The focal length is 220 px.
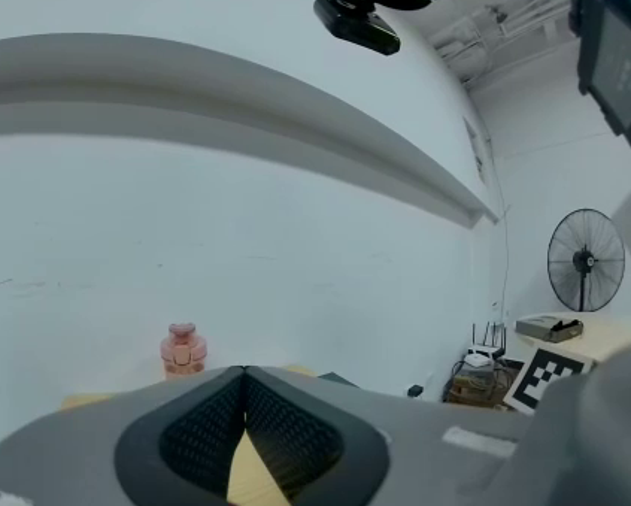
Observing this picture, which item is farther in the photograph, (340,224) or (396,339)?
(396,339)

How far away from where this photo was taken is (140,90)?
15.09 inches

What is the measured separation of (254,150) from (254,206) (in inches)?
6.62

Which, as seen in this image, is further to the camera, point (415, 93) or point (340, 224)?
point (415, 93)

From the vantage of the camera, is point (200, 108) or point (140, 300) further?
point (200, 108)

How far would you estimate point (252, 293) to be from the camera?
0.55m

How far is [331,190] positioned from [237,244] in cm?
38.8

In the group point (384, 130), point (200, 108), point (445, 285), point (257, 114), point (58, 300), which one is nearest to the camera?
point (58, 300)

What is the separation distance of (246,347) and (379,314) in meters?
0.57

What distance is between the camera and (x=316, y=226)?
70.9 centimetres

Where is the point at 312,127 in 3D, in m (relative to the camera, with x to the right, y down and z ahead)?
(0.006, -0.419, 0.715)

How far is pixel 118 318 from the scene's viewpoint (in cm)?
33.9

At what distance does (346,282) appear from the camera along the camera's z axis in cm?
78.2

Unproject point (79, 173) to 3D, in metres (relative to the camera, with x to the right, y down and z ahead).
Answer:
(-0.483, -0.183, 0.296)

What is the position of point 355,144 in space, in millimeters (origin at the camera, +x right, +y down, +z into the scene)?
(166, -412, 840)

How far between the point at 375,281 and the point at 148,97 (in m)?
0.94

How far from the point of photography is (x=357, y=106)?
2.127 ft

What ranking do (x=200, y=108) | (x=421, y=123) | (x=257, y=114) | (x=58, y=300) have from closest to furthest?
(x=58, y=300), (x=200, y=108), (x=257, y=114), (x=421, y=123)

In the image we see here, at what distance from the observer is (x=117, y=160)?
35.2cm

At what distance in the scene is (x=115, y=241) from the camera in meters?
0.35

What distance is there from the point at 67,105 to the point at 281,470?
0.73 metres

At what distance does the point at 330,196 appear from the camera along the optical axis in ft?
2.48

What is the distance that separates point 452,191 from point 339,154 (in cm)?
98.7
